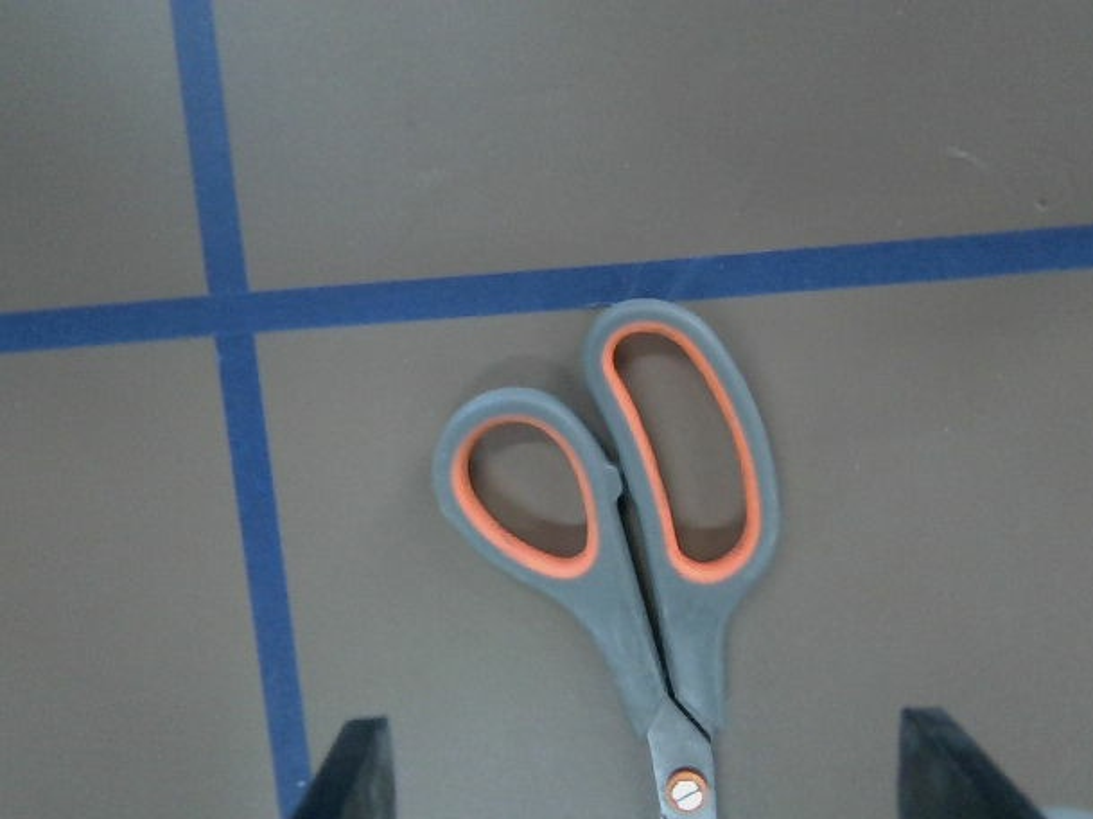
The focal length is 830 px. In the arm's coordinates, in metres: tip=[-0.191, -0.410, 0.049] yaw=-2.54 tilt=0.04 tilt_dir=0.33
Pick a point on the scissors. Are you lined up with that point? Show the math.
Scissors: at (668, 672)
Where the gripper would land: (634, 653)
Error right in the picture: about 0.008 m
Error up in the picture: about -0.006 m
Picture right, in the arm's axes = (cos(yaw), sin(yaw)) = (cos(-2.54), sin(-2.54)) = (-0.824, -0.566)
Picture up, in the arm's axes = (-sin(yaw), cos(yaw)) = (0.566, -0.824)
Move = error right * picture right + error up * picture up = 0.008 * (-0.824, -0.566) + (-0.006) * (0.566, -0.824) = (-0.010, 0.000) m
Goal = tip + move = (-0.191, -0.410) + (-0.010, 0.000) = (-0.201, -0.410) m
Distance to move = sqrt((-0.010)^2 + 0.000^2) = 0.010 m
Lined up (within 0.02 m)? 0.010 < 0.02, so yes
